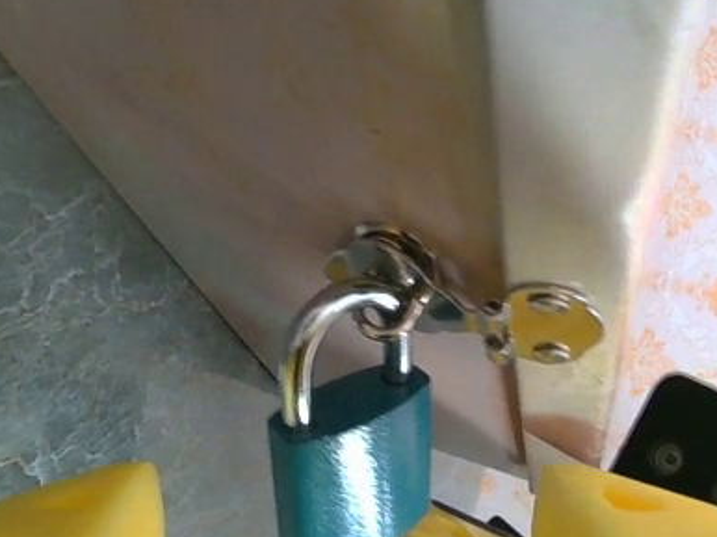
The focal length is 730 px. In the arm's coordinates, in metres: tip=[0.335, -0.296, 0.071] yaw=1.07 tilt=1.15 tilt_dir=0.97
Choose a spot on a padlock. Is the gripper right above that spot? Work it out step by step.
Padlock: at (350, 441)
Going straight down, the gripper lands at: (297, 480)
Gap right in the image ≈ 0.007 m
Gap up in the image ≈ 0.002 m
Image right, in the arm's axes = (cos(yaw), sin(yaw)) = (cos(1.07), sin(1.07)) = (0.480, 0.877)
Image up, in the arm's axes = (-sin(yaw), cos(yaw)) = (-0.877, 0.480)
Move = gap right · image right + gap up · image up = 0.007 · (0.480, 0.877) + 0.002 · (-0.877, 0.480) = (0.002, 0.007) m
Goal = tip + move = (0.335, -0.296) + (0.002, 0.007) = (0.337, -0.289) m
Length of the move = √(0.002² + 0.007²) = 0.007 m
Lined up (within 0.02 m)? 0.007 < 0.02, so yes
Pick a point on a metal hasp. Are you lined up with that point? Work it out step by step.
Metal hasp: at (547, 324)
Going straight down, the gripper lands at: (297, 480)
Gap right in the image ≈ 0.022 m
Gap up in the image ≈ 0.018 m
Image right, in the arm's axes = (cos(yaw), sin(yaw)) = (cos(1.07), sin(1.07)) = (0.480, 0.877)
Image up, in the arm's axes = (-sin(yaw), cos(yaw)) = (-0.877, 0.480)
Move = gap right · image right + gap up · image up = 0.022 · (0.480, 0.877) + 0.018 · (-0.877, 0.480) = (-0.005, 0.028) m
Goal = tip + move = (0.335, -0.296) + (-0.005, 0.028) = (0.330, -0.268) m
Length of the move = √((-0.005)² + 0.028²) = 0.028 m
Lined up (within 0.02 m)? 0.028 ≥ 0.02, so no
